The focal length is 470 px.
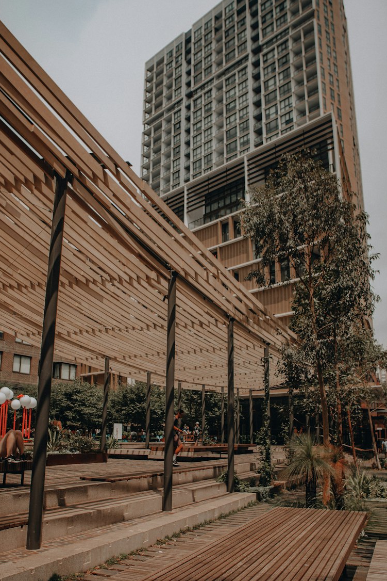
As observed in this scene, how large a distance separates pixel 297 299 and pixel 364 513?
23.5 ft

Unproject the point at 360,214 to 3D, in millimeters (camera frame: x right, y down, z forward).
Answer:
(4427, -2016, 12741)

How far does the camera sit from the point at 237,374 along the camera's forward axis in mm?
18088

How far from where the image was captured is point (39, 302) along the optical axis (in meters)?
9.38

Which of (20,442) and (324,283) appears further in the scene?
(324,283)

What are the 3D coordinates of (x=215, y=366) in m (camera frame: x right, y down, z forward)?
(0.73, 2.58, 16.08)

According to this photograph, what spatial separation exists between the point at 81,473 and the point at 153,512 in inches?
84.0

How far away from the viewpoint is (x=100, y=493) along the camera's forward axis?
710 cm

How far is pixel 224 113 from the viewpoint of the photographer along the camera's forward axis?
228ft

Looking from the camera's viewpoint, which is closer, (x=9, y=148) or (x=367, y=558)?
(x=9, y=148)

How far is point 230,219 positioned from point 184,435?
2223 centimetres

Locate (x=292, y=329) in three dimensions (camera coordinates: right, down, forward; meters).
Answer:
(2.80, 1.10, 13.37)

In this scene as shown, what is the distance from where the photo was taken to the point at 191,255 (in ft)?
23.9

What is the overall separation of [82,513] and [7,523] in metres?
1.42

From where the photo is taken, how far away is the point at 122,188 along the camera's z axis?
559cm

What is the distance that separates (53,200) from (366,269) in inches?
357

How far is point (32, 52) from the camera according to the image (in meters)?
3.98

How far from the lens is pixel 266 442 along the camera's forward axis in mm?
12122

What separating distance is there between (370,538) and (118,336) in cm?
692

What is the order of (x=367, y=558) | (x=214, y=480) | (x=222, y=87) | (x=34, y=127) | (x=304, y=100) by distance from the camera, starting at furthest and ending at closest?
(x=222, y=87), (x=304, y=100), (x=214, y=480), (x=367, y=558), (x=34, y=127)

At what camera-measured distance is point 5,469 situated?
5.71 m

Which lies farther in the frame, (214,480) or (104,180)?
(214,480)

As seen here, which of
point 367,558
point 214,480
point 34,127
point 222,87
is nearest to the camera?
point 34,127
